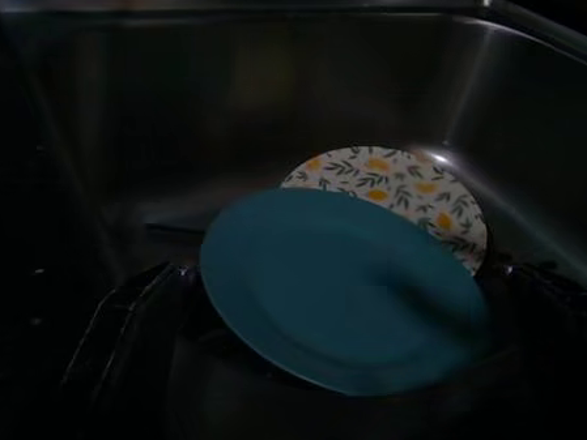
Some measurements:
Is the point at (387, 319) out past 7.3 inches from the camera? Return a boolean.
true
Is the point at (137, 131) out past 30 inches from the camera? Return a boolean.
false
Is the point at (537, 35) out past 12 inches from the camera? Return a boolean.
true
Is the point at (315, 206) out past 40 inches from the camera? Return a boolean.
false
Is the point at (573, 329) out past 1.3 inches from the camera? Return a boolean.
true
